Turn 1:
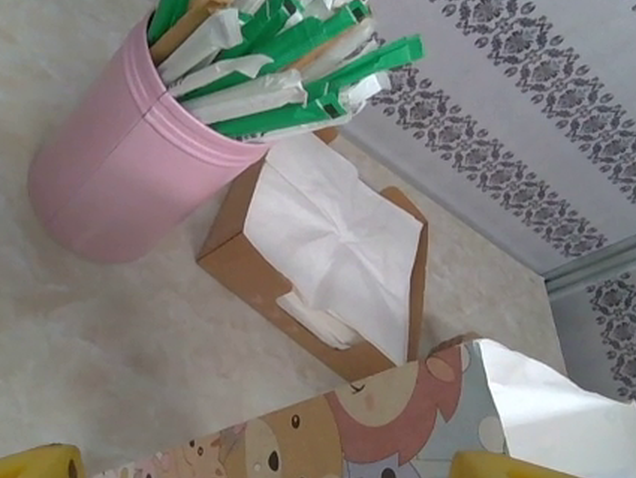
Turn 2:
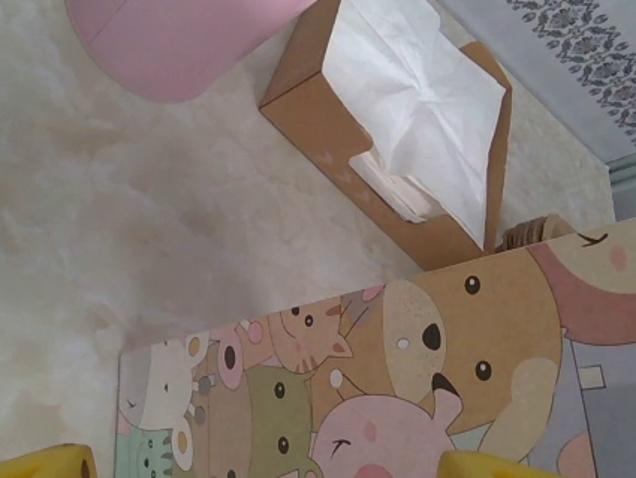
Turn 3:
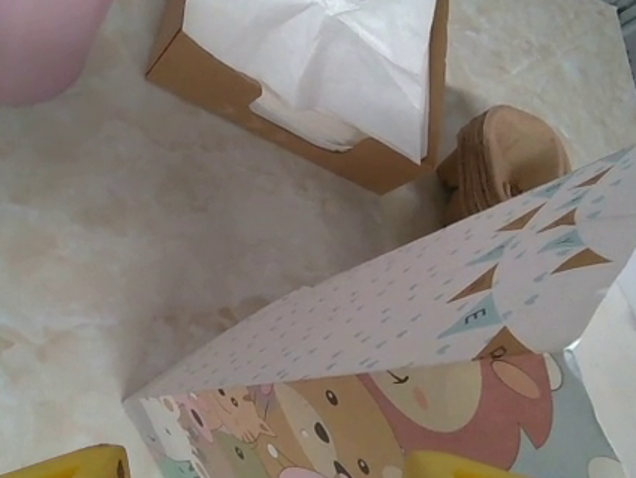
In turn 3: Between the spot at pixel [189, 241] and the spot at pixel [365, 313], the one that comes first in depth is the spot at pixel [365, 313].
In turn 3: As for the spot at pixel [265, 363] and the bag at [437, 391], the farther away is the spot at pixel [265, 363].
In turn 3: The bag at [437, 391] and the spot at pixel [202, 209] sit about 27.1 cm from each other.
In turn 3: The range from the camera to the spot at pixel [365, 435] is 16.2 cm.
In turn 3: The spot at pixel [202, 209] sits 38.1 cm from the camera.
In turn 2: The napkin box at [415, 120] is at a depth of 45.7 cm.
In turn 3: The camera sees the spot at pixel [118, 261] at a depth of 33.8 cm.
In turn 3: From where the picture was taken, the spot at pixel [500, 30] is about 65.0 cm away.
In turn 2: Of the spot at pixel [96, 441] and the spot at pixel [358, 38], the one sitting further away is the spot at pixel [358, 38].
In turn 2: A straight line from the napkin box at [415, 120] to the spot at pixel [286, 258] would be 15.5 cm long.
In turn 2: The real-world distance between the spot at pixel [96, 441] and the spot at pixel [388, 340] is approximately 16.8 cm.
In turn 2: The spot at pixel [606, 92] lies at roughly 83.5 cm from the camera.
